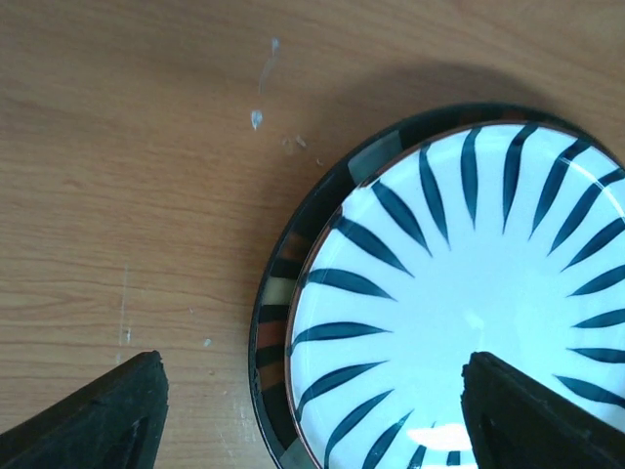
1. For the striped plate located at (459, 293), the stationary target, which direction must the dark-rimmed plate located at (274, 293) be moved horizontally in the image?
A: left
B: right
B
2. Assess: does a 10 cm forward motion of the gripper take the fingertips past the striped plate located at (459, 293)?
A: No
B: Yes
B
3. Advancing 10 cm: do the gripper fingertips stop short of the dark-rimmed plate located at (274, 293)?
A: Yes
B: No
B
